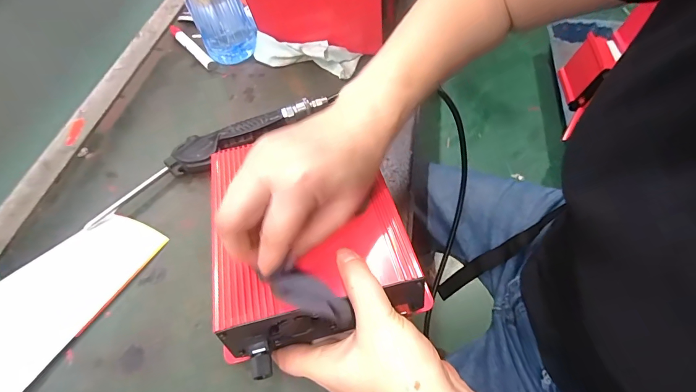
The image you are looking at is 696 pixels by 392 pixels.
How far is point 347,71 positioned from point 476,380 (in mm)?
406

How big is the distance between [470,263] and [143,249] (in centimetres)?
43.3

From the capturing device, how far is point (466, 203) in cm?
57.2

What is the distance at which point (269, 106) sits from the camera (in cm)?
47.3

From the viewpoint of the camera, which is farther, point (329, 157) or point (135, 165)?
point (135, 165)

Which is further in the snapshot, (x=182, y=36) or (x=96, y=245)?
(x=182, y=36)

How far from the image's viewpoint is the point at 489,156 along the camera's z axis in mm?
1303

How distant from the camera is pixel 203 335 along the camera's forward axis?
0.309 m

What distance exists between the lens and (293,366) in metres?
0.258

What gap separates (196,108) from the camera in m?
0.472

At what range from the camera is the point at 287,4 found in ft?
1.516

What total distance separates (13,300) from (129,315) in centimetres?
9.4

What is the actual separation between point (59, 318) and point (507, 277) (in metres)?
0.494

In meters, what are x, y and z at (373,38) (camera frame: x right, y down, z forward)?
(0.033, -0.203, 0.482)

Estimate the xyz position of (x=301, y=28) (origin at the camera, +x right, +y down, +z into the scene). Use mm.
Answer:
(-62, -222, 494)

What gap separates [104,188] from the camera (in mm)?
408

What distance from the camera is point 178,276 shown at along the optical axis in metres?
0.343

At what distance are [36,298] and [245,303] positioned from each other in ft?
0.696

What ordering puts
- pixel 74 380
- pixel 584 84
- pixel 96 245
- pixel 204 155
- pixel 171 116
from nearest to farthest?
pixel 74 380 → pixel 96 245 → pixel 204 155 → pixel 171 116 → pixel 584 84

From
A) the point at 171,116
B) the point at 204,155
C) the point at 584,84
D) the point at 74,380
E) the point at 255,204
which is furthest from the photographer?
the point at 584,84

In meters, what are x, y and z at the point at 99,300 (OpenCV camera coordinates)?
(-0.219, 0.092, 0.327)

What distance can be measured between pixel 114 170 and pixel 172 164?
76 mm

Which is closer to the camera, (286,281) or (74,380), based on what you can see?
(286,281)
